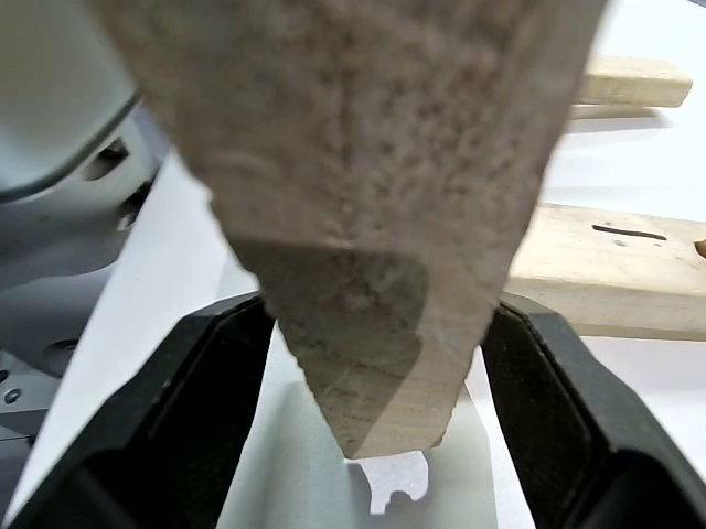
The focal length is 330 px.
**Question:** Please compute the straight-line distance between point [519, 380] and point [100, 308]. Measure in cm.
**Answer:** 15.7 cm

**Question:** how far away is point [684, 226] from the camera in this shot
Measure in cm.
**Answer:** 13.4 cm

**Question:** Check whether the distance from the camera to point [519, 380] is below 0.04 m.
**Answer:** no

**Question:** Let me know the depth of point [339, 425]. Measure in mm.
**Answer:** 89 mm

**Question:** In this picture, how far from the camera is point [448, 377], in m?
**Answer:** 0.076 m

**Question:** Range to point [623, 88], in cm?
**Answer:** 21.0 cm

